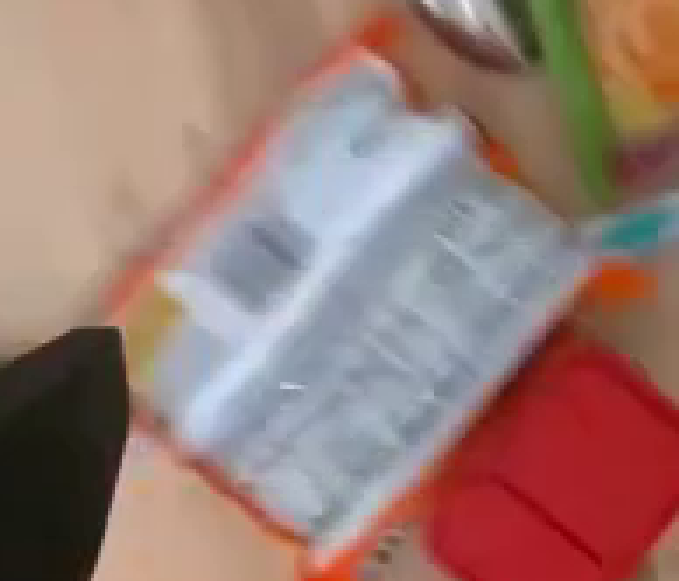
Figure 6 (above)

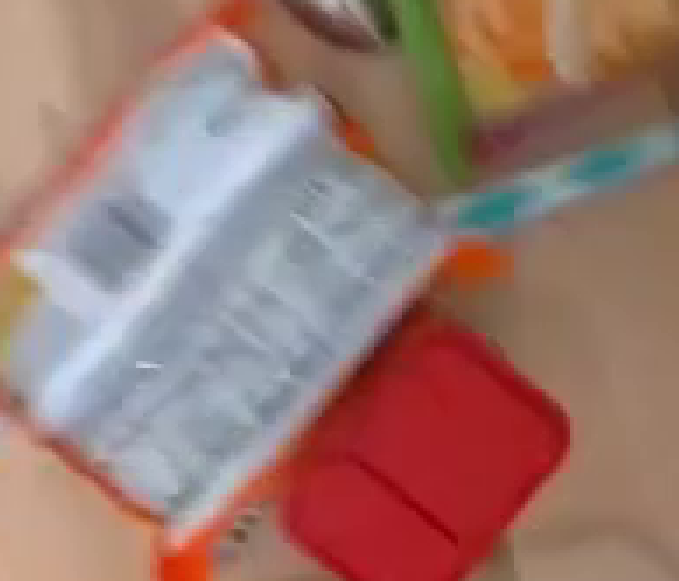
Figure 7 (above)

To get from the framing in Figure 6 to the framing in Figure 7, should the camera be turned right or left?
right

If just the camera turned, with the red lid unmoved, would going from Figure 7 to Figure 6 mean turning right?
no

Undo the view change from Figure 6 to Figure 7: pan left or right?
left

